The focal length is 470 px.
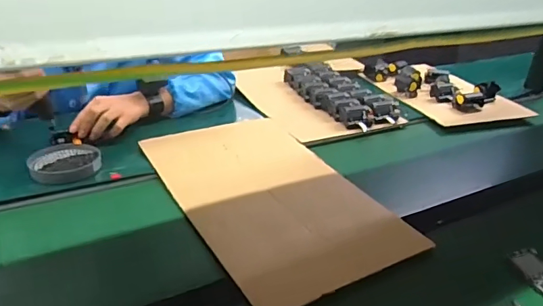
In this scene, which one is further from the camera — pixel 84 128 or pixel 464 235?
pixel 84 128

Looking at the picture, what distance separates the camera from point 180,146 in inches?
37.69

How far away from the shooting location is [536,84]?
4.402ft

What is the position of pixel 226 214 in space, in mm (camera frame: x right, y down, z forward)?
(-72, 100, 766)

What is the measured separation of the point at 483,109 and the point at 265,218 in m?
0.757

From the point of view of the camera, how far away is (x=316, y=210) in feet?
2.525

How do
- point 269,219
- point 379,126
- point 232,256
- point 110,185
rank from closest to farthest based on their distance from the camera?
point 232,256 → point 269,219 → point 110,185 → point 379,126

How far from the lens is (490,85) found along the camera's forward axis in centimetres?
125.7

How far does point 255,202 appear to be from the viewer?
2.636 feet

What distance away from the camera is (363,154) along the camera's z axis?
1025 millimetres

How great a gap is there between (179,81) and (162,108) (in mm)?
74

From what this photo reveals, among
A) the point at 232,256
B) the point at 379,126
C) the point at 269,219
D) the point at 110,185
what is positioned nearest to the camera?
the point at 232,256

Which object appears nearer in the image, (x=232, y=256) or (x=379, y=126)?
(x=232, y=256)

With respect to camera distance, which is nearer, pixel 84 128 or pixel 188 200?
pixel 188 200

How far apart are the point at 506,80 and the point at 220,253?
1100 millimetres

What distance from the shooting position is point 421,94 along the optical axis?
1282 mm

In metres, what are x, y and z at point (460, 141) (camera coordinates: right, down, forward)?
(0.452, -0.027, 1.089)

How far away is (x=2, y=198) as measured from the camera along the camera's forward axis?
788 mm

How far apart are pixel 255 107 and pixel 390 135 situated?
0.335 meters

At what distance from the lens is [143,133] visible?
41.27 inches

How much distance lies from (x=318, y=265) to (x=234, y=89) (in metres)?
0.684

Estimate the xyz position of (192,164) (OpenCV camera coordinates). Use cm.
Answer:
(-14.7, 2.1, 90.2)

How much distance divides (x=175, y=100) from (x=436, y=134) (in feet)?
1.996
